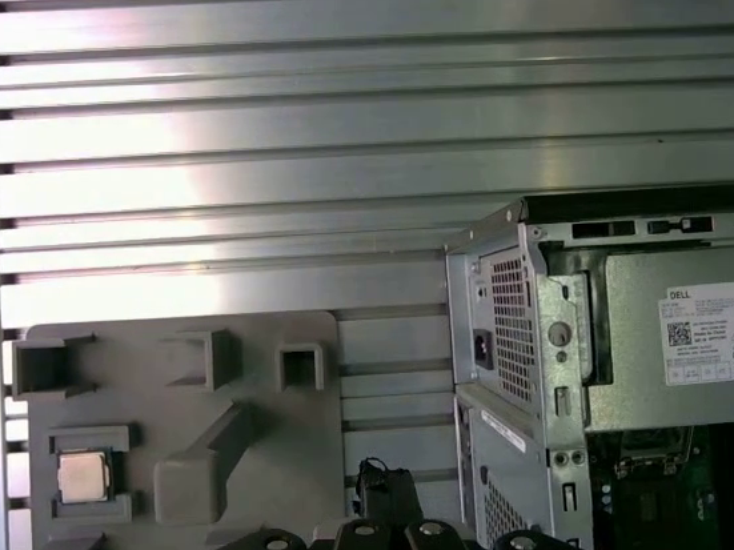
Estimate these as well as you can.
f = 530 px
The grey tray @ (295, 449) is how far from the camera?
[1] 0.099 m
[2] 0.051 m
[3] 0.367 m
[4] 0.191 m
3
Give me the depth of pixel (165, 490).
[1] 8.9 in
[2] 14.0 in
1
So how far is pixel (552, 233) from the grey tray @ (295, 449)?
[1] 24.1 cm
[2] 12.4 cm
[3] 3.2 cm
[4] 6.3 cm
1
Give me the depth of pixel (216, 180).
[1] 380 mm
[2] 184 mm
1
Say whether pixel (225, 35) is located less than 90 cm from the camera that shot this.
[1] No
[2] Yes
2
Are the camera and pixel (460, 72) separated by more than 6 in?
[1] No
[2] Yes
2
